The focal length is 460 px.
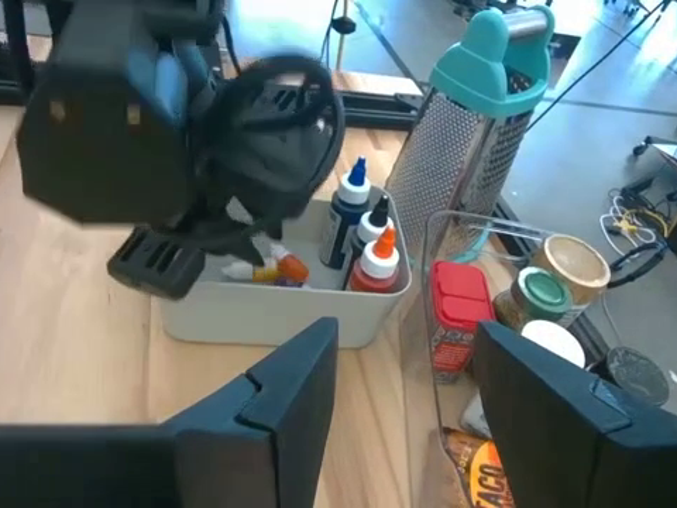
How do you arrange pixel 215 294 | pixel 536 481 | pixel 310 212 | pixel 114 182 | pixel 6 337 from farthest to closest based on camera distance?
pixel 310 212 > pixel 6 337 > pixel 215 294 > pixel 114 182 > pixel 536 481

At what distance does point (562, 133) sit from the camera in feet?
9.576

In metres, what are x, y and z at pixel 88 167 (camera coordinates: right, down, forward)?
(-0.097, -0.034, 0.185)

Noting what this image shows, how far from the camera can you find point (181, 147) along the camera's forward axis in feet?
0.615

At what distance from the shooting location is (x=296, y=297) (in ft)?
1.085

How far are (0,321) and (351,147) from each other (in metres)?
0.428

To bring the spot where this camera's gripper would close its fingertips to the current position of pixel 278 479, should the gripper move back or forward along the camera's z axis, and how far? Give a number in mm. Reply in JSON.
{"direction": "back", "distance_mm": 45}

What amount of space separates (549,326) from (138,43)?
0.939 ft

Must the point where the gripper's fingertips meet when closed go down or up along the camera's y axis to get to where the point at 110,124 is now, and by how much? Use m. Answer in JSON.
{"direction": "up", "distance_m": 0.067}

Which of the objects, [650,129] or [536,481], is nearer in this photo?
[536,481]

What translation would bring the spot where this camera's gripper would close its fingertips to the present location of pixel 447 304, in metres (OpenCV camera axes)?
(0.063, 0.018, 0.230)

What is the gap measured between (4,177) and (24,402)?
0.824 feet

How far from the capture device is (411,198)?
452 mm

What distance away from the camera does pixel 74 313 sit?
373 mm

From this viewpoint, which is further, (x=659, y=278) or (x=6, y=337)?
(x=659, y=278)

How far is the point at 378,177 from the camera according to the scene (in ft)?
1.938

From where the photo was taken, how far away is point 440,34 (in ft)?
12.030

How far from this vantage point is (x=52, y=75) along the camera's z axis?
6.32 inches

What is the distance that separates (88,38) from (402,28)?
12.717ft

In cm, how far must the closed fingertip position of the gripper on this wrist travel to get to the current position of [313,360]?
3.5

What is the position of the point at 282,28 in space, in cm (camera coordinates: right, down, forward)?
(-35.9, -148.1, 304.9)

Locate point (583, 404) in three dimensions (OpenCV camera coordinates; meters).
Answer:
(0.035, 0.021, 0.062)

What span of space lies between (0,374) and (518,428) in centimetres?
36.6

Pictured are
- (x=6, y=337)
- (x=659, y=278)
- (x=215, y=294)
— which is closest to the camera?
(x=215, y=294)

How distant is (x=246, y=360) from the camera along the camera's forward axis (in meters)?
0.372

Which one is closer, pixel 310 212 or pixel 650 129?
pixel 310 212

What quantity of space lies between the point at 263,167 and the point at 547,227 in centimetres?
216.2
